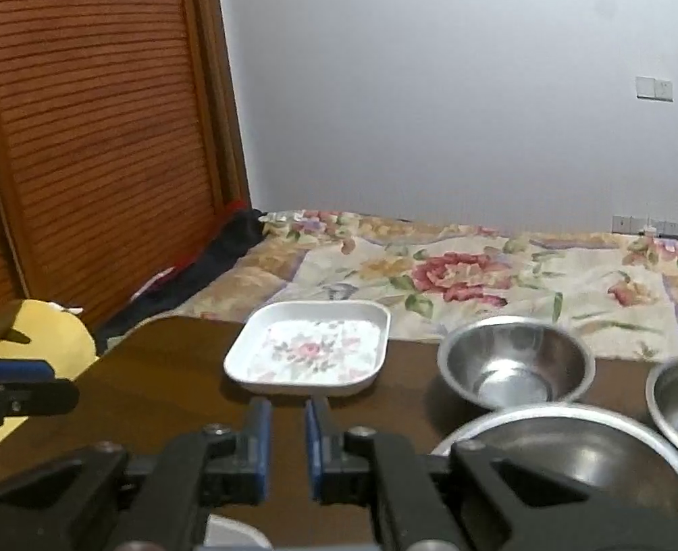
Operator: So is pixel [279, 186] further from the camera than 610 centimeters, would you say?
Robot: No.
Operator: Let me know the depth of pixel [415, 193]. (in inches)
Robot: 87.0 inches.
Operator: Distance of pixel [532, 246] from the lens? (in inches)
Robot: 52.2 inches.
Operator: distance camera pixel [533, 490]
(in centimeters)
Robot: 7.7 centimeters.
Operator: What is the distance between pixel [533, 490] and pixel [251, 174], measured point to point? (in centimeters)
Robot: 250.1 centimeters.
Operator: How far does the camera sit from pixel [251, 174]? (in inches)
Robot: 97.3 inches.
